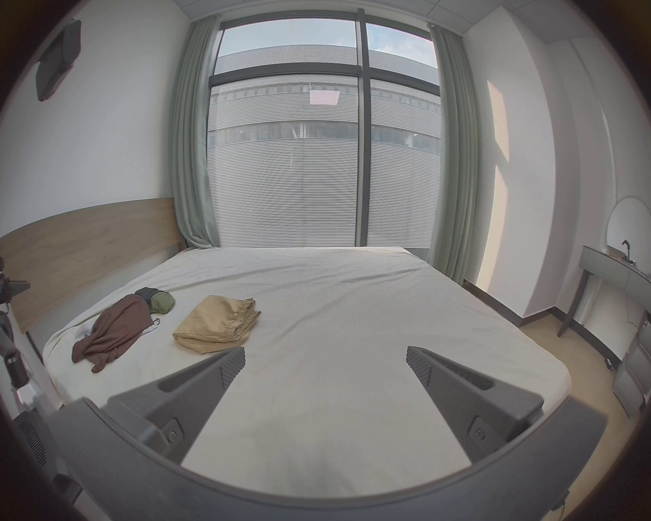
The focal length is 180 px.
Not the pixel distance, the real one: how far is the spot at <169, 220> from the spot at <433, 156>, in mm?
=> They're about 2345 mm apart.
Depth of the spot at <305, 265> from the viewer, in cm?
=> It's roughly 105.6 cm from the lens.
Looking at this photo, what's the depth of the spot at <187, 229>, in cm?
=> The spot at <187, 229> sits about 124.1 cm away.
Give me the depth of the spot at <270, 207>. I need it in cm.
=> About 147.4 cm from the camera.
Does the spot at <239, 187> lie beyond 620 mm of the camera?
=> yes
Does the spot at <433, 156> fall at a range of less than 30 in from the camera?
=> no
